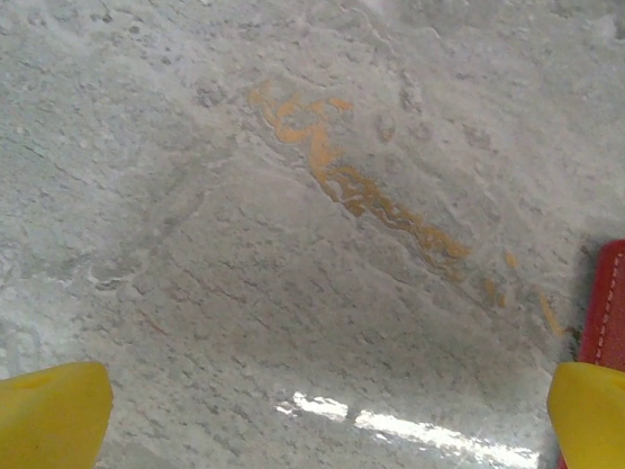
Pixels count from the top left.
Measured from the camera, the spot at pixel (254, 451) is 12.6 centimeters away.
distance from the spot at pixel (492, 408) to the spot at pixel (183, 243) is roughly 9.5 centimeters
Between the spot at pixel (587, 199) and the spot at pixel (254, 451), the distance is 11.3 centimeters.
